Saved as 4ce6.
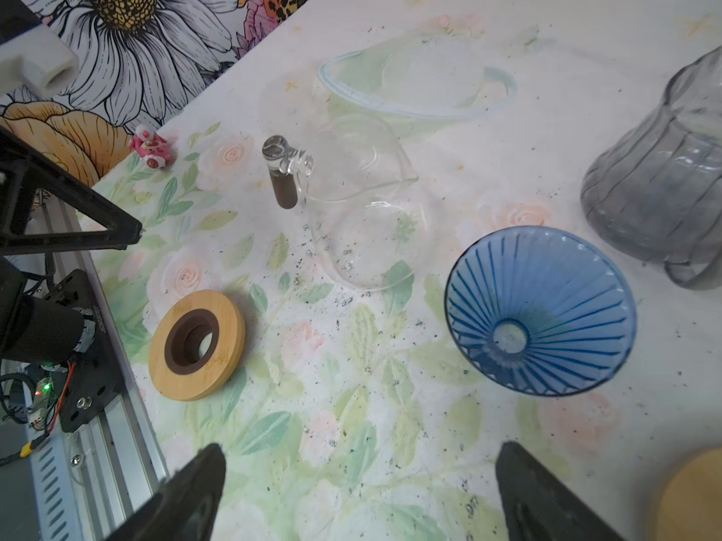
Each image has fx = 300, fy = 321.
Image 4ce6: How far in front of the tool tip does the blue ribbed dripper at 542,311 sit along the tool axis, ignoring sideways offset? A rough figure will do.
12 cm
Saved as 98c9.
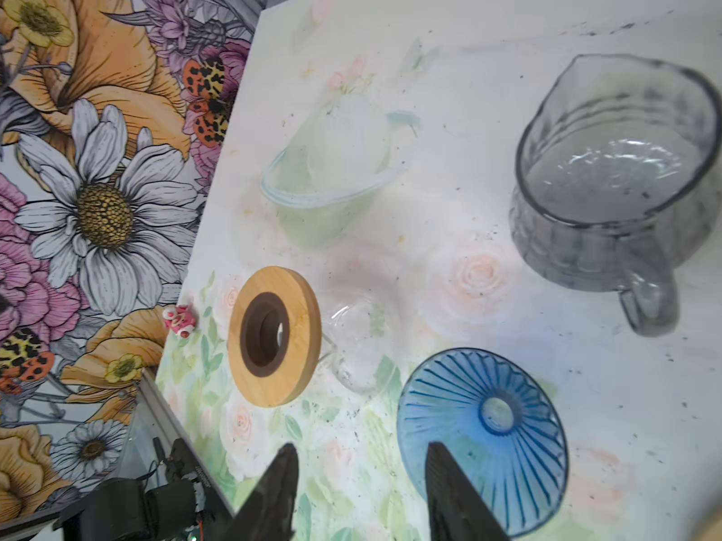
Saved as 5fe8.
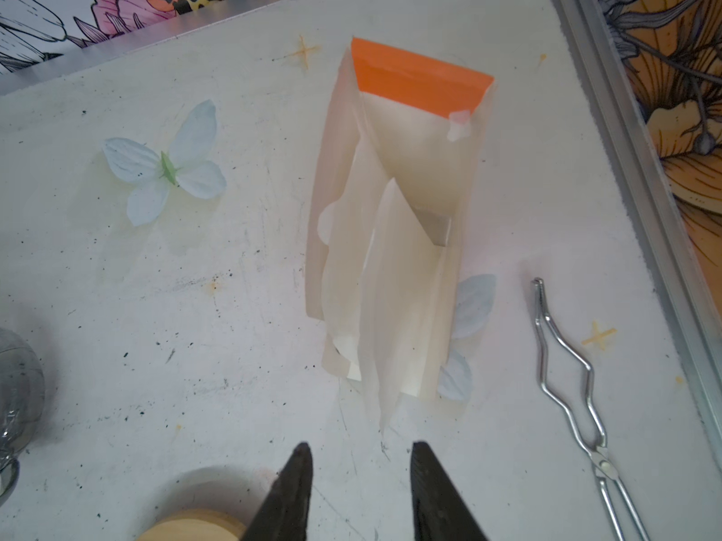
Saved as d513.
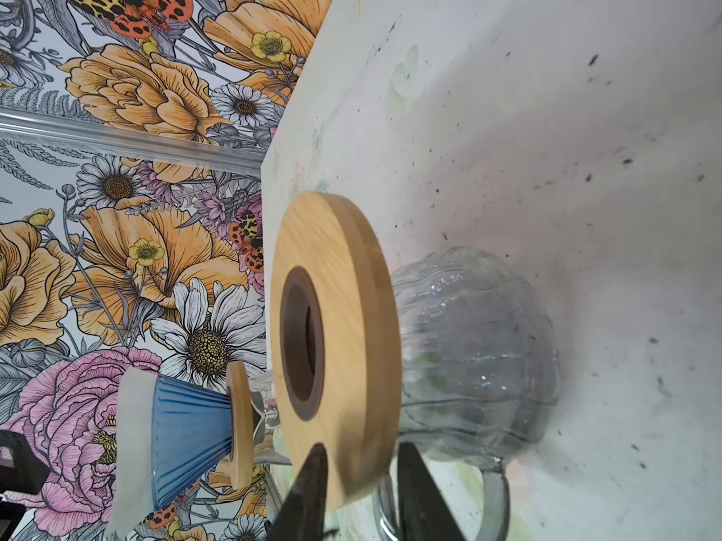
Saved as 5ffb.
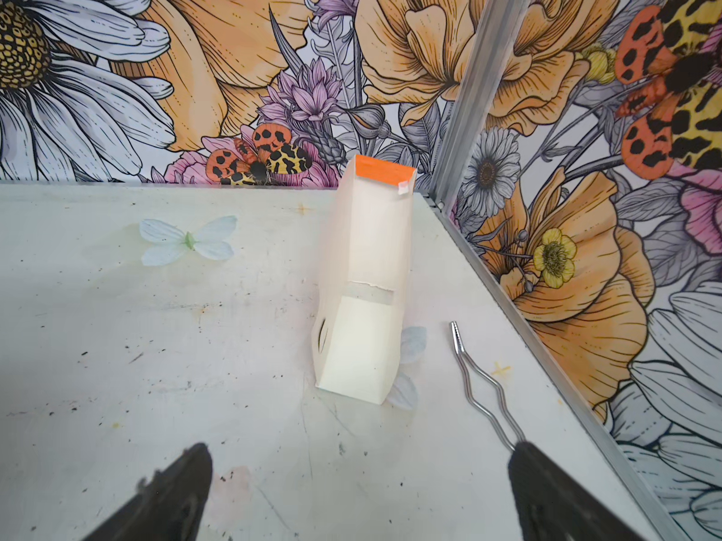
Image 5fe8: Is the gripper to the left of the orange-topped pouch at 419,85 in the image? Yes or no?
yes
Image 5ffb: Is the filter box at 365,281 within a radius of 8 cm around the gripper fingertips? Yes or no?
no
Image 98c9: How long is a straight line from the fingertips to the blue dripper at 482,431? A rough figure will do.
18 cm
